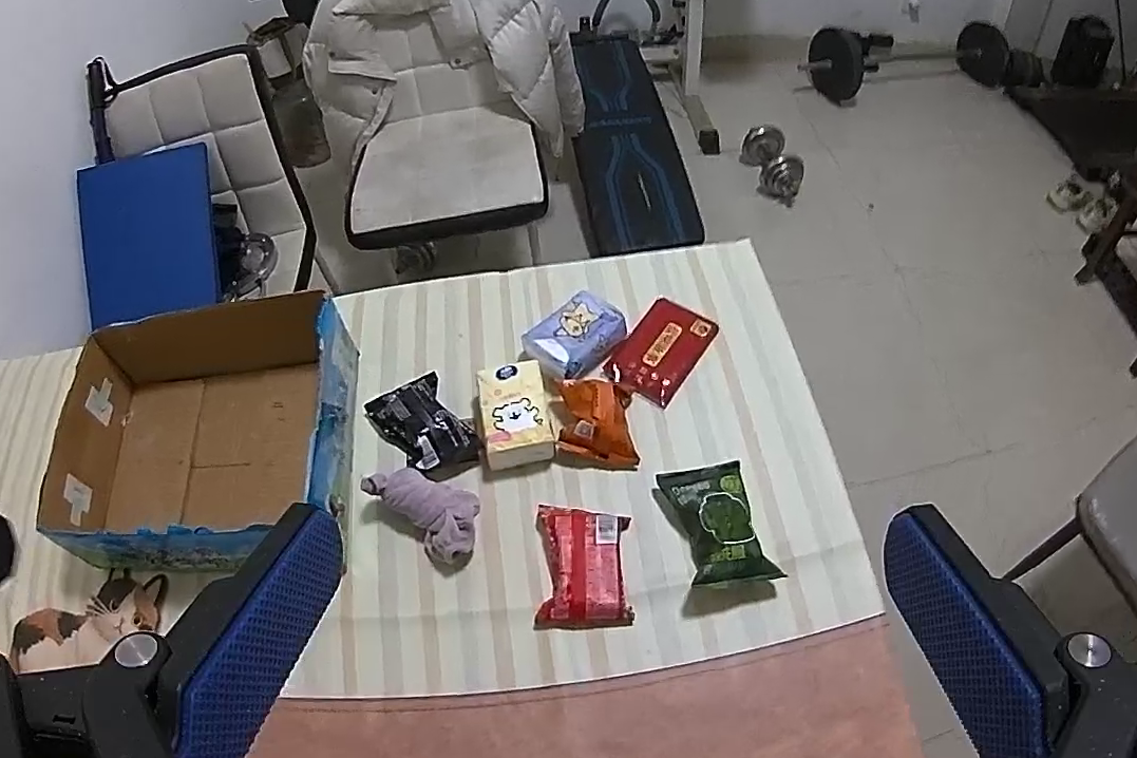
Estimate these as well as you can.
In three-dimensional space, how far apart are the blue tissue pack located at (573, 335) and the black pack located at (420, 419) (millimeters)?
about 177 mm
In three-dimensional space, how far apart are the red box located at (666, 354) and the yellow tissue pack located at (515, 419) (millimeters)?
about 177 mm
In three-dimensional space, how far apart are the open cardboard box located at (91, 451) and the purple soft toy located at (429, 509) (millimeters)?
about 419 mm
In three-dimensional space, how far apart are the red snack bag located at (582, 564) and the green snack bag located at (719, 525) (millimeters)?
about 121 mm
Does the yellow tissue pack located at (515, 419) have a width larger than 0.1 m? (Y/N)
N
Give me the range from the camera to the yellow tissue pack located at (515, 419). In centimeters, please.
about 59 cm
